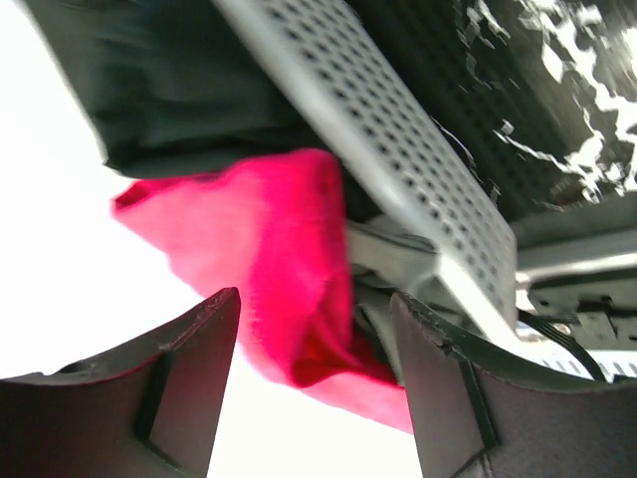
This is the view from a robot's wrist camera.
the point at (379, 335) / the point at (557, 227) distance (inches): 6
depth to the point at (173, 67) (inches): 5
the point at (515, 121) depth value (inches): 9
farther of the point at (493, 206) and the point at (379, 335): point at (493, 206)
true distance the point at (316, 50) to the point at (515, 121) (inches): 5
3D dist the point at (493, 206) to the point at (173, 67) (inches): 8
